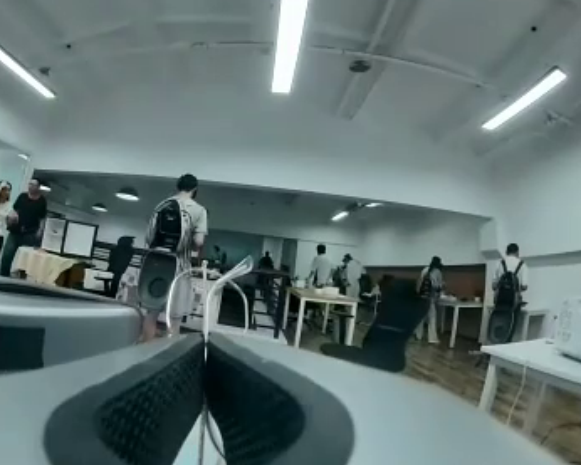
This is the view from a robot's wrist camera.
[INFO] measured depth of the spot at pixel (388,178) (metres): 3.85
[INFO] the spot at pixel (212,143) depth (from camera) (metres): 3.44
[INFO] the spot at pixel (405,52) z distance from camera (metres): 2.58
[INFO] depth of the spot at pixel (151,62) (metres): 2.70
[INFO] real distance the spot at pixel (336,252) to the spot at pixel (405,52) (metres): 4.06
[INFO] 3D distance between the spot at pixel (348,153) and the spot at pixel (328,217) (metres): 2.22
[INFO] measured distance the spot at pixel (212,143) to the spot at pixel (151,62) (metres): 1.48
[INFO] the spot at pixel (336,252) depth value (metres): 5.82
